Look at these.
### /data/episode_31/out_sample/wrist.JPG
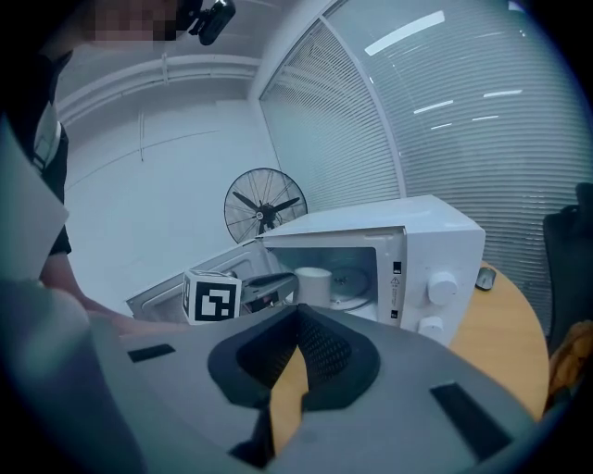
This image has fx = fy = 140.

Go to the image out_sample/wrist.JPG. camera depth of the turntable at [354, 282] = 40 cm
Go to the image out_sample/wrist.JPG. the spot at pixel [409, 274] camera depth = 15 cm
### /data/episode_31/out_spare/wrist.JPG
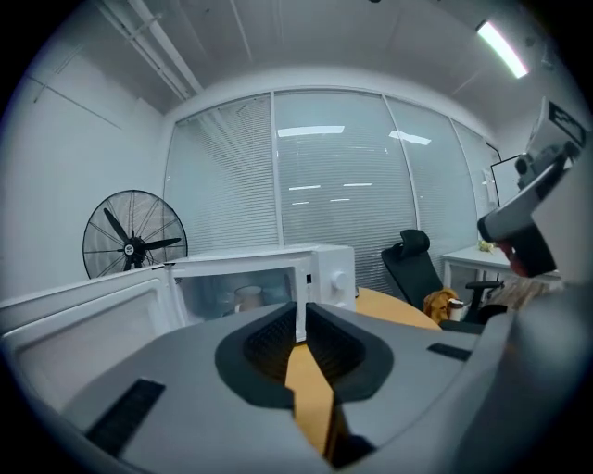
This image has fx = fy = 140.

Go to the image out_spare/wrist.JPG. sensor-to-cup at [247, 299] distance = 33 cm
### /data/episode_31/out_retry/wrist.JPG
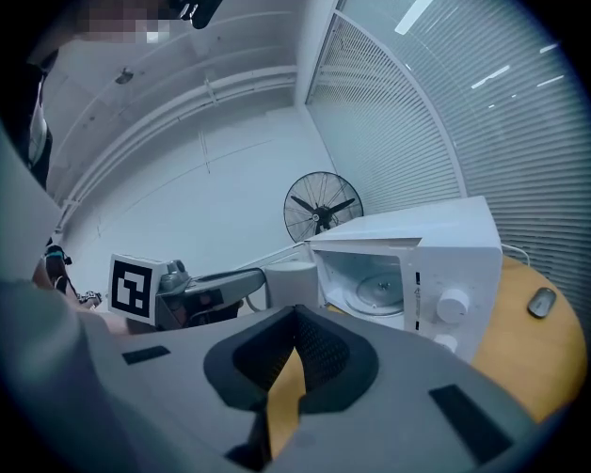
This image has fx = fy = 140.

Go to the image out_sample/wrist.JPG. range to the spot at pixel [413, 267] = 14 cm
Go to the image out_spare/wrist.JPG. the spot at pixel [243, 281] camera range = 53 cm
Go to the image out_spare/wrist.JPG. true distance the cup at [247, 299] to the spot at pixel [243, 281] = 22 cm
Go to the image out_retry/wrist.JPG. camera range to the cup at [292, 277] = 19 cm
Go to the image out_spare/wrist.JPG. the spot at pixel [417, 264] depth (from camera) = 75 cm
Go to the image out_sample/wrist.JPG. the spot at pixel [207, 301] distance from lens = 15 cm
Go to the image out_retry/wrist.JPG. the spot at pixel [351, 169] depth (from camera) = 115 cm
